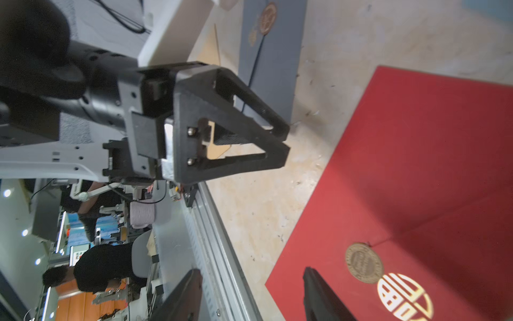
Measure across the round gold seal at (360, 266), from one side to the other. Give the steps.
Physical size: about 2.3 cm
Edge pixels: (353, 275), (374, 251)
Apparent size = sqrt((374 - 353)^2 + (275 - 251)^2) = 32 px
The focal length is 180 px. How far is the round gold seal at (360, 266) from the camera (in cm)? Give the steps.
Distance from the camera = focal length * physical size / apparent size = 180 * 2.3 / 32 = 12.9 cm
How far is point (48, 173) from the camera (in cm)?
29.7
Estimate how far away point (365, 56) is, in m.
0.123
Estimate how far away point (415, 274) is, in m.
0.103
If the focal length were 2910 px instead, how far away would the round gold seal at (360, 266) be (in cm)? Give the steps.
Distance from the camera = focal length * physical size / apparent size = 2910 * 2.3 / 32 = 209.2 cm
